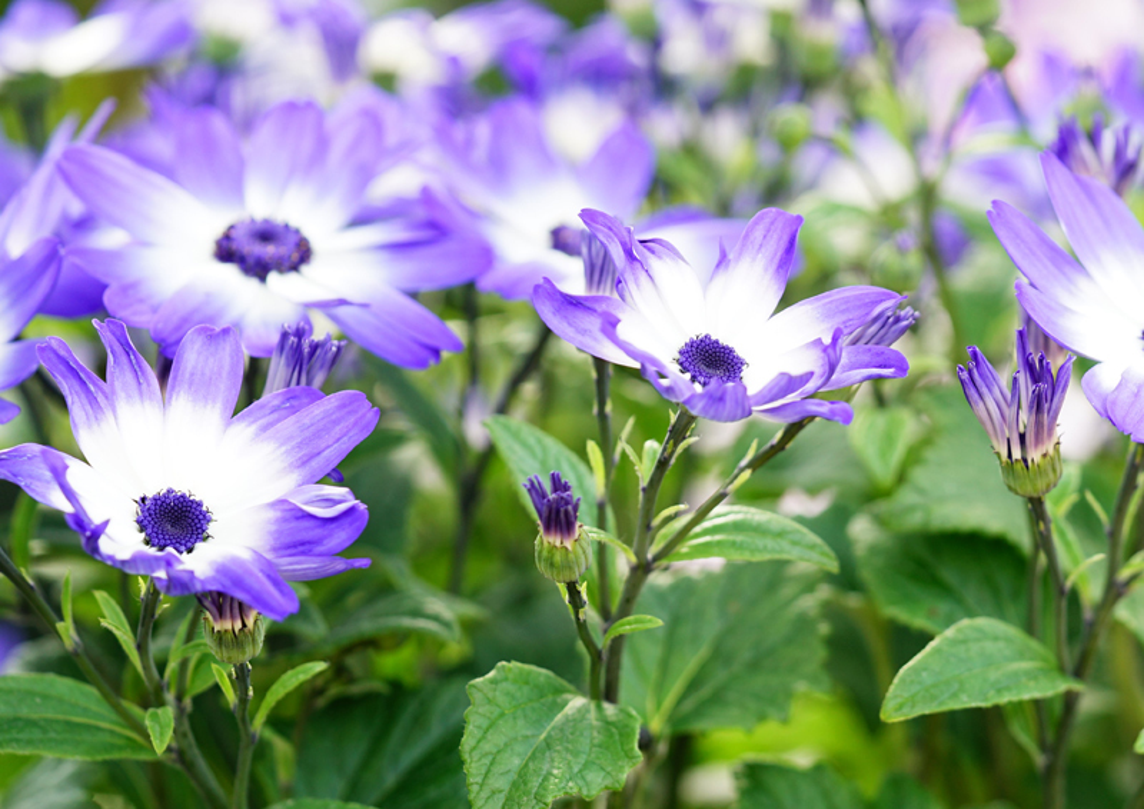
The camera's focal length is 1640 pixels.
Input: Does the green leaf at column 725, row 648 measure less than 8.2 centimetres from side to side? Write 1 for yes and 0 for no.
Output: 1
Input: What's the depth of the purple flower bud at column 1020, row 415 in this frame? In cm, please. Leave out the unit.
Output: 20.0
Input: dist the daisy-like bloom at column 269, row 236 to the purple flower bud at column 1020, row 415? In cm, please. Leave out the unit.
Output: 11.0
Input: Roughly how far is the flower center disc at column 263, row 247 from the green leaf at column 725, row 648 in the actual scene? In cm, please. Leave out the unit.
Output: 9.2
